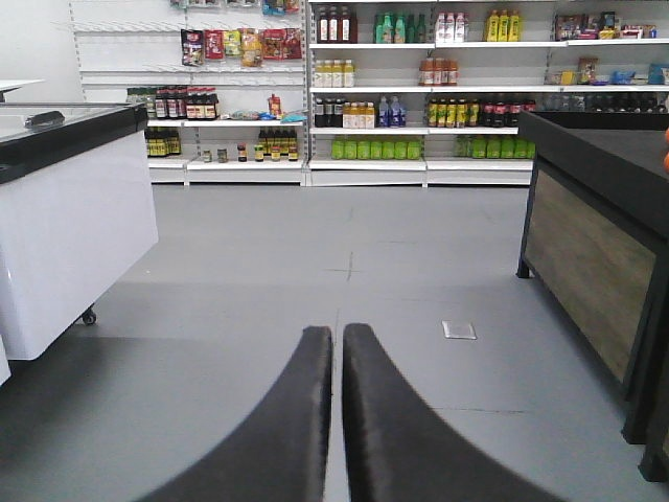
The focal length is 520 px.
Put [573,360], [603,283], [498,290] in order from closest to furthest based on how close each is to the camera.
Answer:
[603,283] → [573,360] → [498,290]

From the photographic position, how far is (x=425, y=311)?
6.870 feet

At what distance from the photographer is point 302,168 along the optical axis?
3.883m

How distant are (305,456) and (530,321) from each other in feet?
6.961

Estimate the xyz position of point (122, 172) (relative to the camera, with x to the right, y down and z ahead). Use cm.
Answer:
(-66.5, -19.9, 166.2)

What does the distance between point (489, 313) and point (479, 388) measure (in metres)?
0.507

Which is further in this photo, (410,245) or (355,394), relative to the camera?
(410,245)

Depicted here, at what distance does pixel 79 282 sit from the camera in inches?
56.26

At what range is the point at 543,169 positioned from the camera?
208.5 centimetres

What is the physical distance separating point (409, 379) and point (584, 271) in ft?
2.213

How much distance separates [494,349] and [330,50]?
2826 millimetres

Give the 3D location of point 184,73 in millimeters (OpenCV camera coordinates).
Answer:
(-1148, -1256, 4069)

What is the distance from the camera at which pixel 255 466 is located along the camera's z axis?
6.5 cm

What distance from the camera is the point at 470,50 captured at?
3.848 metres

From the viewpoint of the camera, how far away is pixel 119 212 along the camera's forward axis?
1.647 metres

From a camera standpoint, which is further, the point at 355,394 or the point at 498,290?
the point at 498,290

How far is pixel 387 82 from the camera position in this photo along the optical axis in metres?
3.995

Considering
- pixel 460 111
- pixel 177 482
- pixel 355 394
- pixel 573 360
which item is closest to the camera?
pixel 177 482

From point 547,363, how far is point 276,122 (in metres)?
2.667

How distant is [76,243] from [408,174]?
2.787 metres

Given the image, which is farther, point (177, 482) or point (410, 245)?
point (410, 245)

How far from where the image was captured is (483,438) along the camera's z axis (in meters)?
1.430

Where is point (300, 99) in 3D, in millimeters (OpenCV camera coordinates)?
(-245, -1065, 4099)
